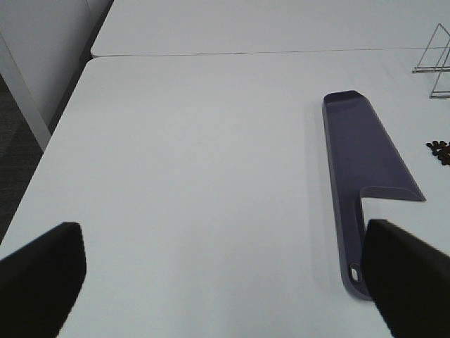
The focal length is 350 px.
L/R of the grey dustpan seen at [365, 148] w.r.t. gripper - right
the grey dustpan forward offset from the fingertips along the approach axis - 36cm
